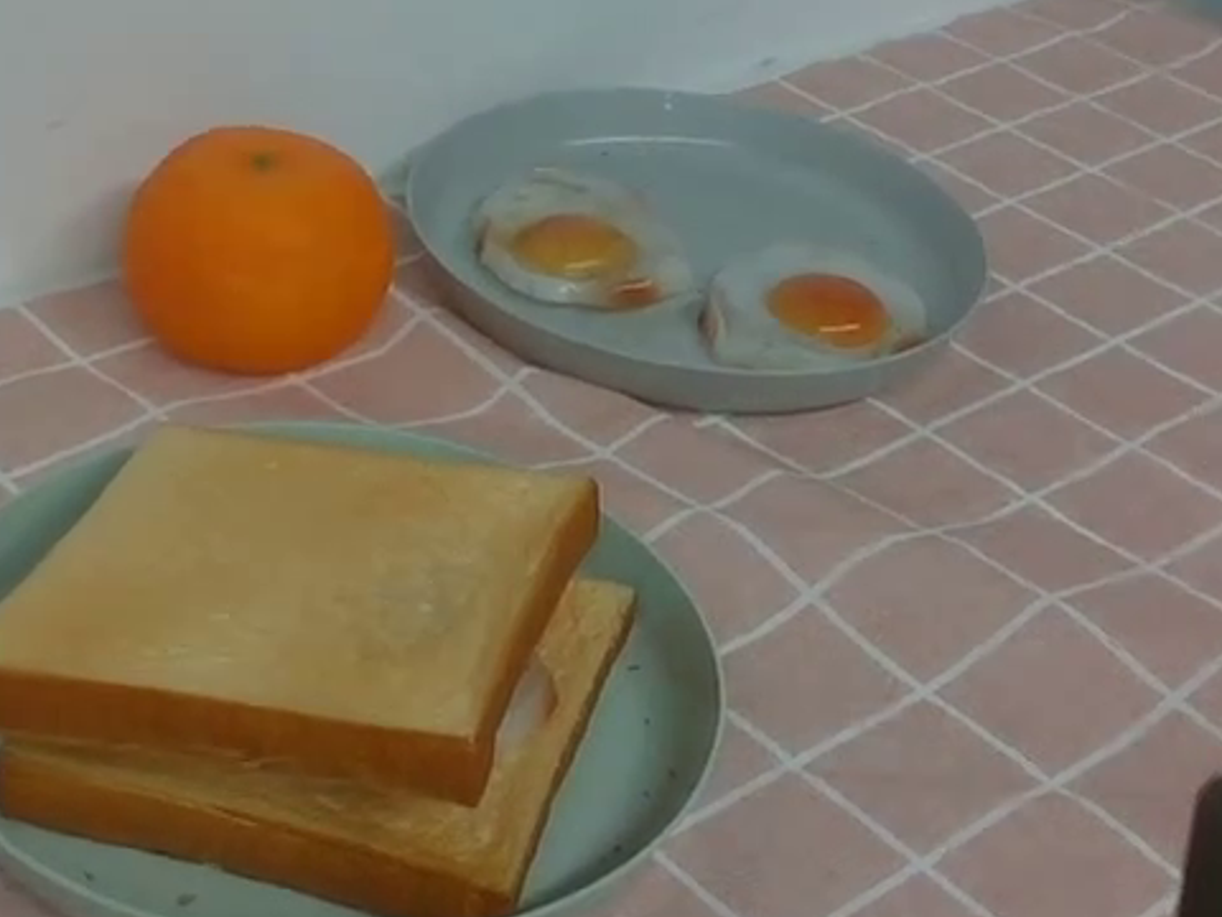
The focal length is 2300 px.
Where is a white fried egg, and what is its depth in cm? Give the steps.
Location: (571, 240)
Edge pixels: (476, 230), (679, 246)
Apparent size = √((679 − 476)² + (246 − 230)²) = 204 px
True size ≈ 6.8 cm
Distance from the camera = focal length × true size / apparent size = 2300 × 6.8 / 204 = 76.7 cm
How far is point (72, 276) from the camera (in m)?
0.719
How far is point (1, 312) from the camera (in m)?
0.717
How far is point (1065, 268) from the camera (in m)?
0.826
